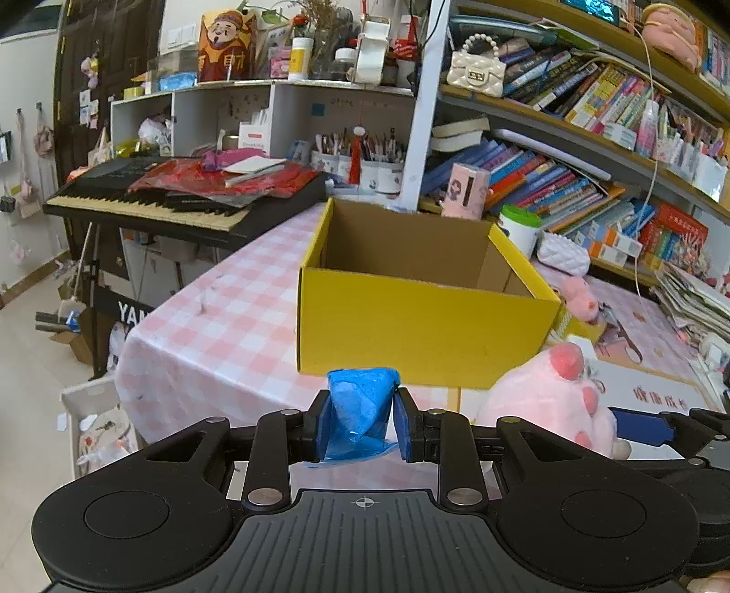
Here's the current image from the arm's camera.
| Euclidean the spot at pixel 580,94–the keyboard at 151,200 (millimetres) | 1050 |
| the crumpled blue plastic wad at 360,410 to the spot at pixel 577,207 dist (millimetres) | 837 |
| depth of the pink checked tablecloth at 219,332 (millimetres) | 359 |
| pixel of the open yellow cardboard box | 420,324 |
